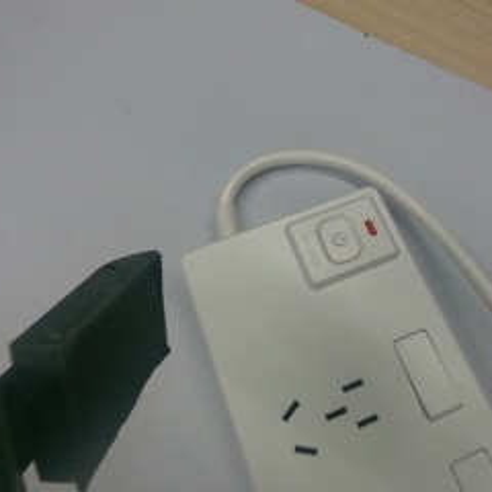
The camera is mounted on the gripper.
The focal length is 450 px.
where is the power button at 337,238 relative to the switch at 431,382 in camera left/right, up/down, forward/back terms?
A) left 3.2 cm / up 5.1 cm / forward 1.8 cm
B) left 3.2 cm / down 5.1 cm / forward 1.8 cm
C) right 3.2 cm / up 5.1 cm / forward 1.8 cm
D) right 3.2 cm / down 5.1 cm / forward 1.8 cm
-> A
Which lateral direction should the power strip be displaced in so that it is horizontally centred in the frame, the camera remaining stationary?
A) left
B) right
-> A
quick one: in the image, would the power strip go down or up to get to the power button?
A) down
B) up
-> B
